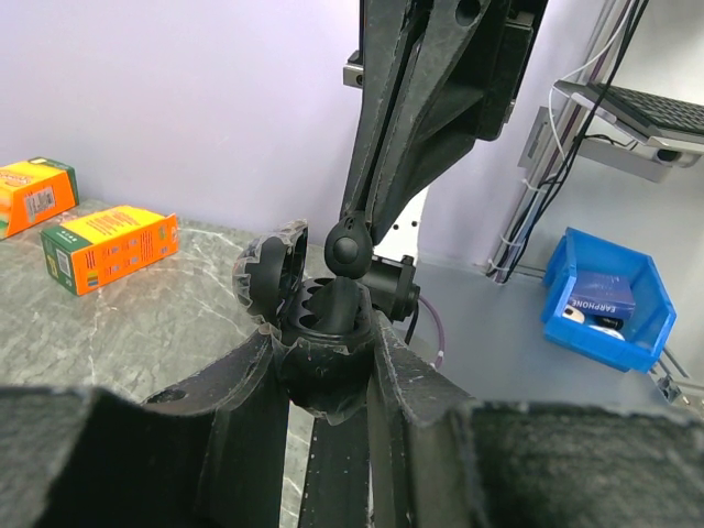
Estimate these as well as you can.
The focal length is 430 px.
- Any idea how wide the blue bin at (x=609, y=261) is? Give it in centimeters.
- Just about 23.1 cm.
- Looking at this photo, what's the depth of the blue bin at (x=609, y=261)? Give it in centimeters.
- 78.7 cm from the camera.
